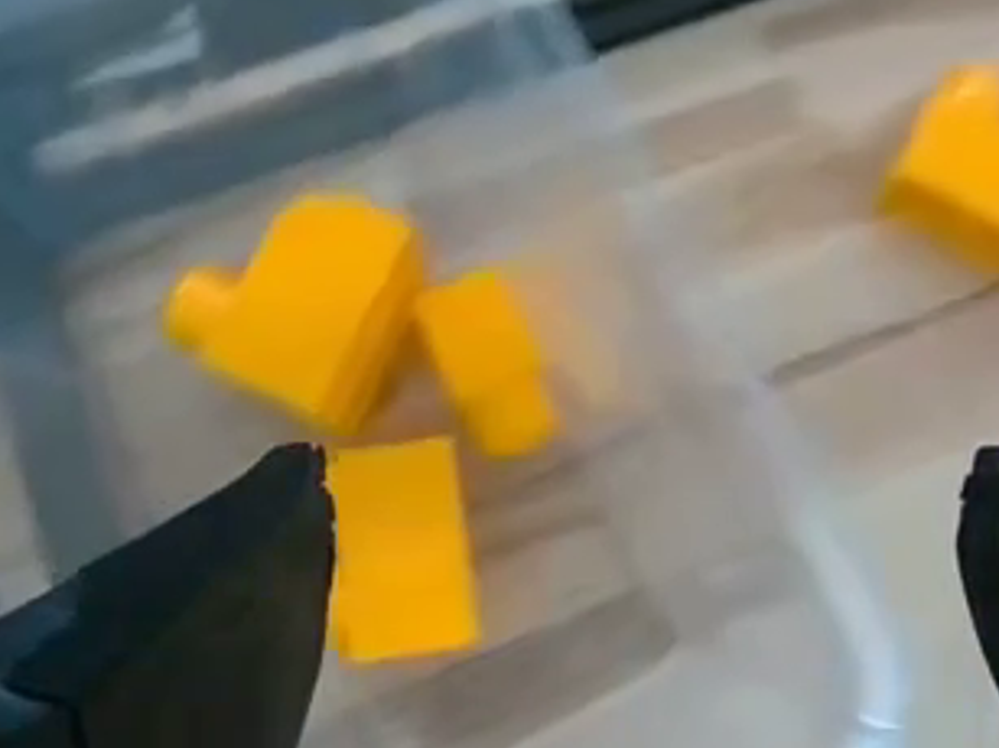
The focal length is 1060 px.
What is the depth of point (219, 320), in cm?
30.2
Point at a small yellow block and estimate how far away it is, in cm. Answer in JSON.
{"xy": [470, 313], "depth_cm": 33.7}
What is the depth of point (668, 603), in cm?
35.1
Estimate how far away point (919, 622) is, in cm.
35.2
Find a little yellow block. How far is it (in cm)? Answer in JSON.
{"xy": [310, 320], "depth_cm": 30.2}
